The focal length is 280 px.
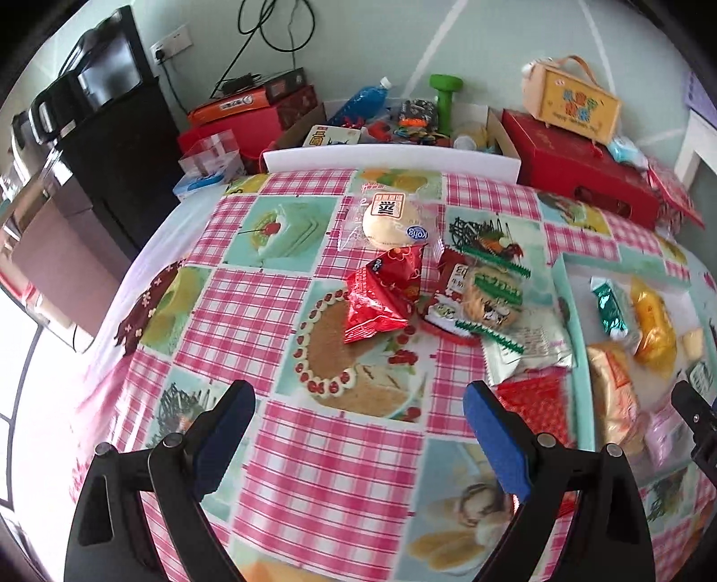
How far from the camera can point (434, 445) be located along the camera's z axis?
0.577ft

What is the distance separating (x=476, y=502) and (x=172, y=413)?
0.273 metres

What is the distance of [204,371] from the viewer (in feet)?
0.750

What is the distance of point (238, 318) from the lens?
25.5 cm

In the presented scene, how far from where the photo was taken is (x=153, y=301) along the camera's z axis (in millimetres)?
286

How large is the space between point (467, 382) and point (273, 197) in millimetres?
322

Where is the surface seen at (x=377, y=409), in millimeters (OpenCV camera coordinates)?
(15, 76, 196)

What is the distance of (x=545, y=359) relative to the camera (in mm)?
180

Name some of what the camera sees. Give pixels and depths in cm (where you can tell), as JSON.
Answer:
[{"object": "red packet", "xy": [385, 295], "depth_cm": 18.7}, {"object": "silvery packet", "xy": [529, 353], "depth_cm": 18.4}, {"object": "black cabinet", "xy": [112, 148]}, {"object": "cookie pack", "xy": [493, 295], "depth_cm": 18.9}]

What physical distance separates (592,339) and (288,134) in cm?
58.1

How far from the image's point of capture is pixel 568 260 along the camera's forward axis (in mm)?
222

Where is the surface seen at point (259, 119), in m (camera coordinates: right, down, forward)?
(-0.201, -0.386, 0.442)

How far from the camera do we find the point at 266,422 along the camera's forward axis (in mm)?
198

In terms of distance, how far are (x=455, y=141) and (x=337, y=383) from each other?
425mm

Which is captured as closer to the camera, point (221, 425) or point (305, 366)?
point (221, 425)

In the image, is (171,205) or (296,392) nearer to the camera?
(296,392)

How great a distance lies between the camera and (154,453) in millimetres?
56

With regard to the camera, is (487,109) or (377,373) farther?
(487,109)
